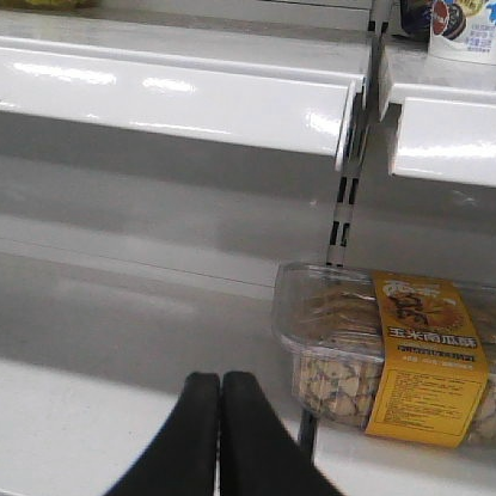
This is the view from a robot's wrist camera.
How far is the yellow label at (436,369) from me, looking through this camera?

It's 434 mm away.

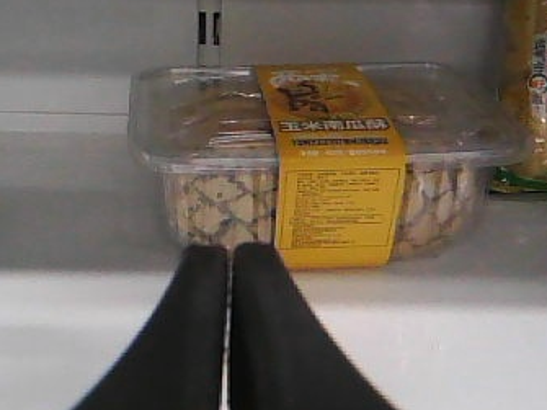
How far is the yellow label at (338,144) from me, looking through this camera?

It's 463 mm away.

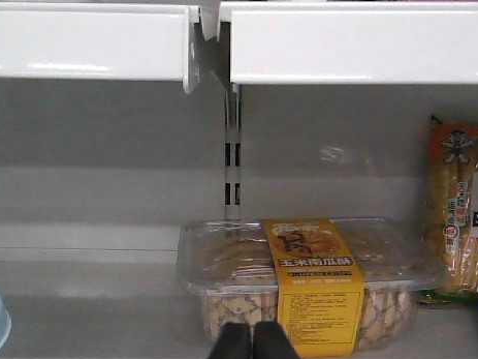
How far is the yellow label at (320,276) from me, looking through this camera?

It's 434 mm away.

